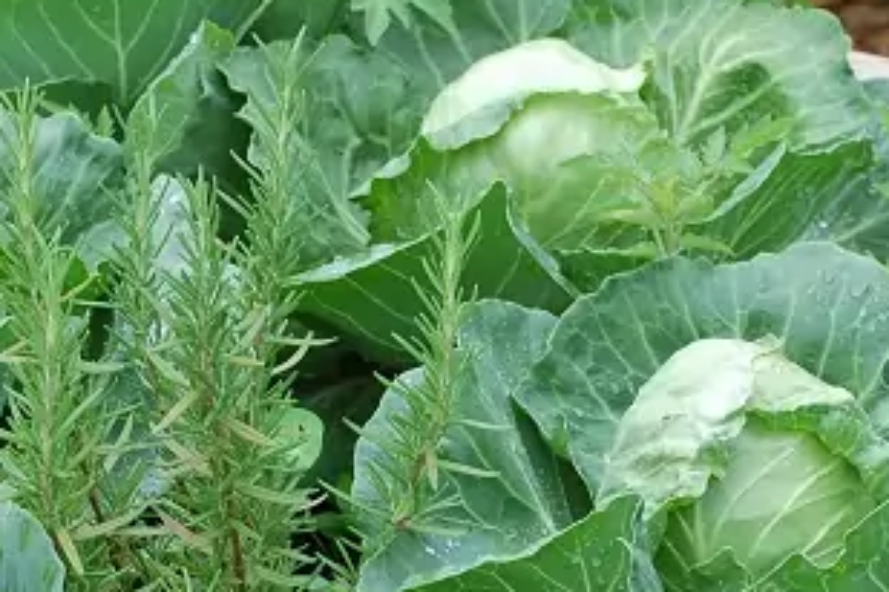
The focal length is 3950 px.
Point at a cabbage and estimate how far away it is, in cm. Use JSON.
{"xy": [740, 458], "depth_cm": 220.5}
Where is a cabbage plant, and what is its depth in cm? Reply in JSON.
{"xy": [740, 481], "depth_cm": 220.4}
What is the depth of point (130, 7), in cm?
253.5
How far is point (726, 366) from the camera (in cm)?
222.0
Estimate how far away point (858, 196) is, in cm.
253.4
